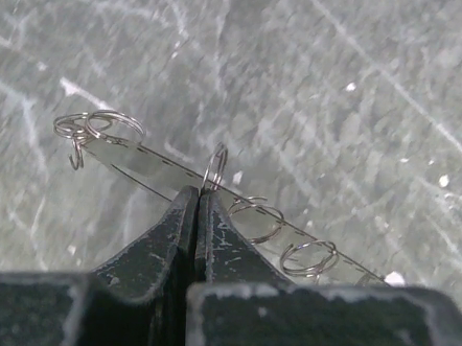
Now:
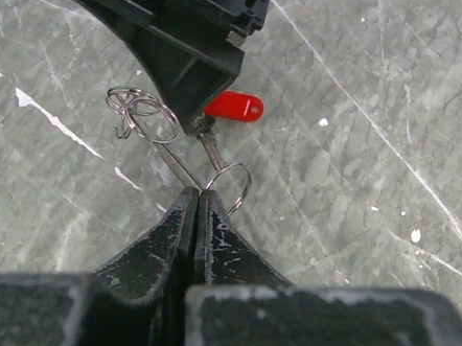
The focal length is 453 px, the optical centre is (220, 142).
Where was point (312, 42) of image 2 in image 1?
[332, 14]
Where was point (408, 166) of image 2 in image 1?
[431, 120]
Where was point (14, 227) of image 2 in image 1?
[79, 204]
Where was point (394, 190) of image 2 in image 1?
[421, 143]
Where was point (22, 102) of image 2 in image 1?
[69, 91]
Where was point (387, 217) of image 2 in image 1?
[416, 167]
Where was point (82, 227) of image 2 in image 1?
[141, 199]
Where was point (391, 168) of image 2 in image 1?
[416, 124]
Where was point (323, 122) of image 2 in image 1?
[350, 87]
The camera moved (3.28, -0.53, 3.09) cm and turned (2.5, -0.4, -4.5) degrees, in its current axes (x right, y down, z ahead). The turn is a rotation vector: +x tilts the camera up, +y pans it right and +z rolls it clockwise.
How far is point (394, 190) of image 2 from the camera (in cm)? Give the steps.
In image 1: (421, 143)
Lens distortion: small
Without the rotation = (421, 143) rotated by (-2.5, 0.4, 4.5) degrees = (424, 179)
Shift in x = 424 - 394 = 30 px
Pixels from centre = 424 - 220 = 204 px
Depth = (focal length * move right - pixels from centre * move ahead) / shift = (453 * 3.28 - 204 * 3.09) / 30 = (1485.84 - 630.36) / 30 = 855.48 / 30 = 28.5 cm
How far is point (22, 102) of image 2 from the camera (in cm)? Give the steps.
In image 1: (69, 91)
Lens distortion: small
Without the rotation = (69, 91) rotated by (-2.5, 0.4, 4.5) degrees = (77, 100)
Shift in x = 77 - 22 = 55 px
Pixels from centre = 77 - 220 = -143 px
Depth = (focal length * move right - pixels from centre * move ahead) / shift = (453 * 3.28 - (-143) * 3.09) / 55 = (1485.84 - (-441.87)) / 55 = 1927.71 / 55 = 35.0 cm
